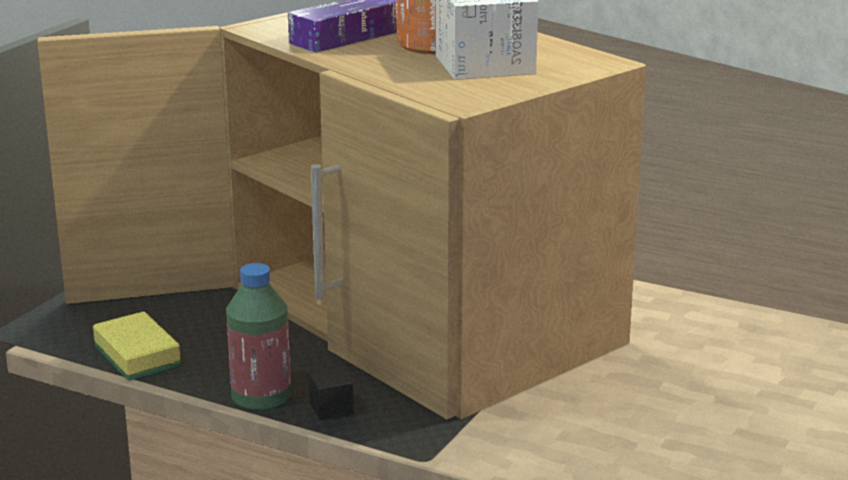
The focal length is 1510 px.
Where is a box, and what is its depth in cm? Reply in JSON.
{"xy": [341, 23], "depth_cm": 164.5}
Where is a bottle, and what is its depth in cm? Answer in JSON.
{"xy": [258, 342], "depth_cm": 155.5}
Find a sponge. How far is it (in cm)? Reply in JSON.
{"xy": [136, 345], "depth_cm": 165.9}
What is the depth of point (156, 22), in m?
5.200
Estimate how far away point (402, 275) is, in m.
1.554
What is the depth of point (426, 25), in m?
1.611
